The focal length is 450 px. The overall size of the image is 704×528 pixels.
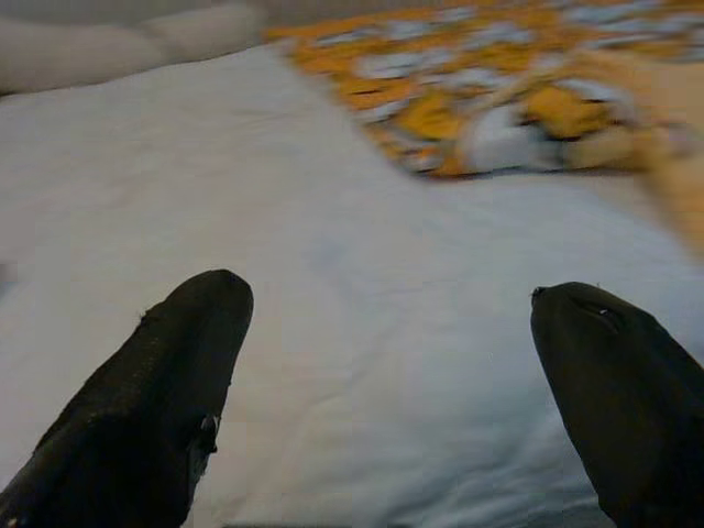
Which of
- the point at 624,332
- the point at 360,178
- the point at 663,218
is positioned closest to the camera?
the point at 624,332

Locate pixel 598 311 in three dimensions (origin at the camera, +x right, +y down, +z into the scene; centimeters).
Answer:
(4.4, 0.8, 7.9)

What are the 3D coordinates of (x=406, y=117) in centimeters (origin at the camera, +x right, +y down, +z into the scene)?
(7.6, -20.2, 61.0)

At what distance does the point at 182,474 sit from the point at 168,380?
0.015 metres

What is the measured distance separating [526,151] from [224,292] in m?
0.446

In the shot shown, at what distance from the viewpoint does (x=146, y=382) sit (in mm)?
62

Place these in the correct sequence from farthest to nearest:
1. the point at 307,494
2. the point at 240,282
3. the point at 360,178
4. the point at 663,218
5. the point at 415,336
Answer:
1. the point at 360,178
2. the point at 663,218
3. the point at 415,336
4. the point at 307,494
5. the point at 240,282

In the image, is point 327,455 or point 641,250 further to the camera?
point 641,250

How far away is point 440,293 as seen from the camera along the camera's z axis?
0.373 metres

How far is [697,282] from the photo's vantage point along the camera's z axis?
0.356 meters

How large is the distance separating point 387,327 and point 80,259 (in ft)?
1.105

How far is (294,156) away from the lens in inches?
23.64

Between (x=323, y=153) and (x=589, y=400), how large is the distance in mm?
552

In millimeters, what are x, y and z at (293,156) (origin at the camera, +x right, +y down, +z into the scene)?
(-78, -145, 601)

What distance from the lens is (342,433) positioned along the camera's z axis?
304mm

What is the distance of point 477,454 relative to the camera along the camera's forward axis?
0.310 m

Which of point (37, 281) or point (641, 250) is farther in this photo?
point (37, 281)

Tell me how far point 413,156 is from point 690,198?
27.4 cm

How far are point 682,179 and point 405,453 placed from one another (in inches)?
13.38

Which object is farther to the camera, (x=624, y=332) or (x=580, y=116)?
(x=580, y=116)

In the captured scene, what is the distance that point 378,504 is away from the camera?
29.4cm

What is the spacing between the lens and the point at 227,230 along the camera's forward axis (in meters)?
0.480

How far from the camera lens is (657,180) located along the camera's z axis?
16.09 inches
